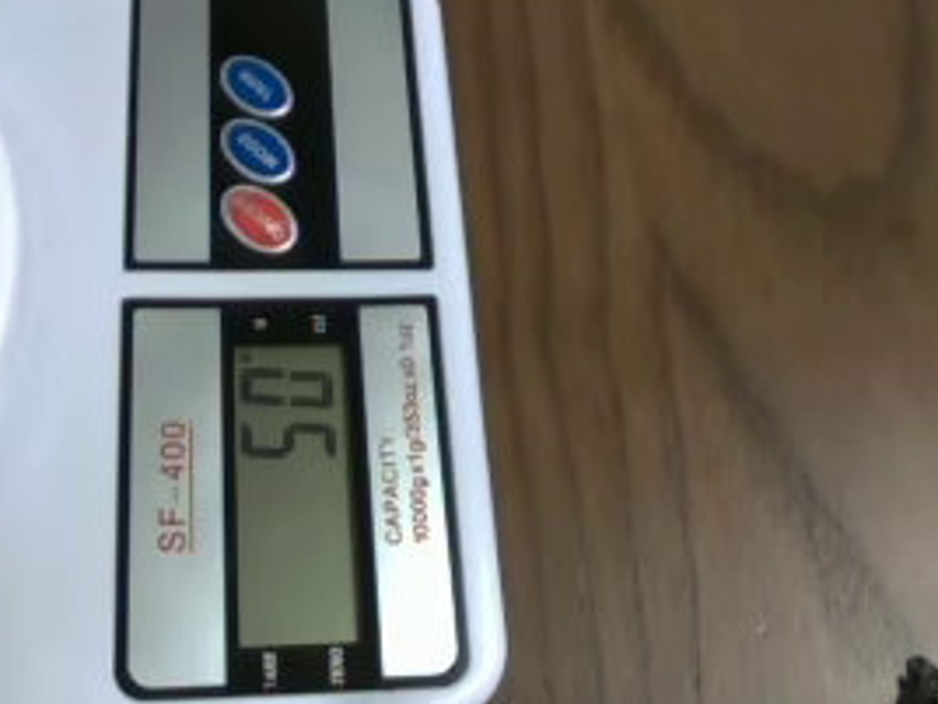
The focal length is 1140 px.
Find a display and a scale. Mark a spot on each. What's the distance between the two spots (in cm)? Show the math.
Display: pixel (295, 432), depth ≈ 19.5 cm
Scale: pixel (124, 537), depth ≈ 18.5 cm
Gap in the image plane ≈ 3.2 cm
Depth gap = 19.5 - 18.5 = 1.0 cm
Straight-line distance = sqrt(gap in the image plane^2 + depth gap^2) = sqrt(3.2^2 + 1.0^2) = 3.4 cm
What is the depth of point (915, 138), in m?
0.236
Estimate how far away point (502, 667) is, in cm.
18.3
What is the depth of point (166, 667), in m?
0.178
